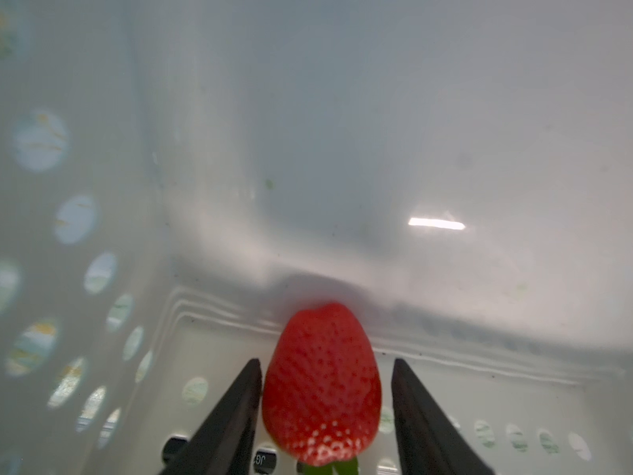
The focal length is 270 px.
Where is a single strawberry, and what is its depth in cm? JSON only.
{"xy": [323, 381], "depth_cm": 8.1}
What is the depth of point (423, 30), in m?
0.05
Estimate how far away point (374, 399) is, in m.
0.09
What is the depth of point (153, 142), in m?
0.07
